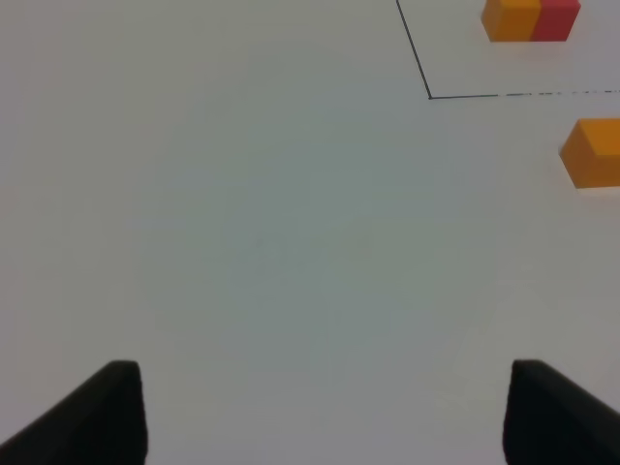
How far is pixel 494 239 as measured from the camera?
424 mm

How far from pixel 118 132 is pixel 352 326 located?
10.04 inches

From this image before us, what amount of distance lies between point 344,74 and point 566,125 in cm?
19.5

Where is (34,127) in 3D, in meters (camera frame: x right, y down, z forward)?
(-0.224, -0.083, 0.486)

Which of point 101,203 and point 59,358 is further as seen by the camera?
point 101,203

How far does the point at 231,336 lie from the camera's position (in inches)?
14.67

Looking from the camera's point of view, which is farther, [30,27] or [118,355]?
[30,27]

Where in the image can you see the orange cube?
(593, 151)

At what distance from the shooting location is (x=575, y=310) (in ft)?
1.280

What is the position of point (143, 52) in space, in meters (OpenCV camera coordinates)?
(-0.152, -0.163, 0.548)

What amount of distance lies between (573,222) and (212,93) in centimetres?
31.1

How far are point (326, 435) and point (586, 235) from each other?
0.239m

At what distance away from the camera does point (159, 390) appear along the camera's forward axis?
34.9 centimetres

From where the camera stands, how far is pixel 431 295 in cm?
39.5

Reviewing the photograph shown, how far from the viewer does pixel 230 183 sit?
0.452 m

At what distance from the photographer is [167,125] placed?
49.1 cm

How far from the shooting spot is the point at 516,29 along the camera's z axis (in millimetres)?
564

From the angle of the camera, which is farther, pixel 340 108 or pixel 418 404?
pixel 340 108
